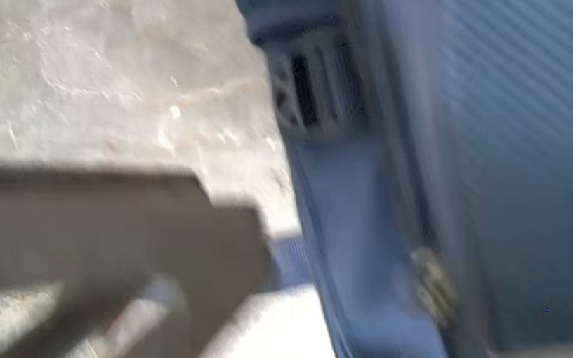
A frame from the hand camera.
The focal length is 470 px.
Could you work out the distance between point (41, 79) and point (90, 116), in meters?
0.048
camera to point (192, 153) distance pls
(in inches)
9.7
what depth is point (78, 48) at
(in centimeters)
29.5
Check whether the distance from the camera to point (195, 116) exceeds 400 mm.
no
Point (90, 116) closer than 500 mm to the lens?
yes
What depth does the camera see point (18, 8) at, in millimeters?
327
